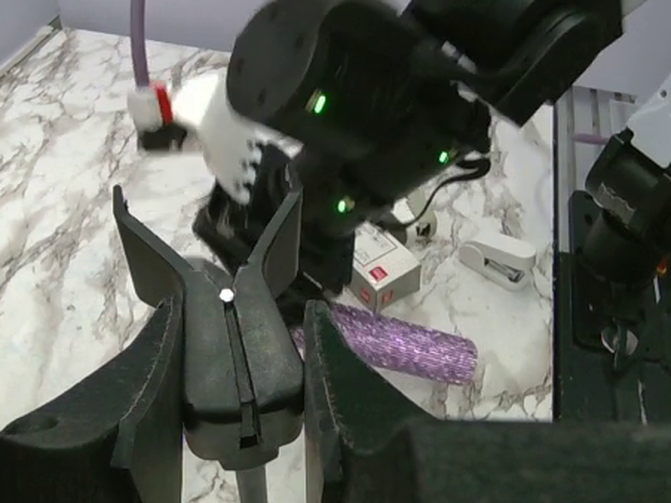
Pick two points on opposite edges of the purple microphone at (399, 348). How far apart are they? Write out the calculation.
Real span ≈ 4.0 cm
Edges: (394, 370), (407, 322)
Span in pixels = √((407 − 394)² + (370 − 322)²) = 50 px
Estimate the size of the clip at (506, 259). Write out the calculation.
Real span ≈ 6.1 cm
Edges: (472, 240), (530, 273)
Span in pixels = √((530 − 472)² + (273 − 240)²) = 67 px
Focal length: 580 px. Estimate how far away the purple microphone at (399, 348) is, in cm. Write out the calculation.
Depth = focal length × real span ÷ span in pixels = 580 × 4.0 ÷ 50 = 46.4 cm
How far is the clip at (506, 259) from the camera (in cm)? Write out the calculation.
Depth = focal length × real span ÷ span in pixels = 580 × 6.1 ÷ 67 = 52.8 cm
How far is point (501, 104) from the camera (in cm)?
26.0
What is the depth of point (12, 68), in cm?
80.3
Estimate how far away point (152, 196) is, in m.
0.62
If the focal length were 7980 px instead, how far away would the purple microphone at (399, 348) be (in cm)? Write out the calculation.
Depth = focal length × real span ÷ span in pixels = 7980 × 4.0 ÷ 50 = 638.4 cm
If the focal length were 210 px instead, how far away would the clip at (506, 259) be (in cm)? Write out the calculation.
Depth = focal length × real span ÷ span in pixels = 210 × 6.1 ÷ 67 = 19.1 cm
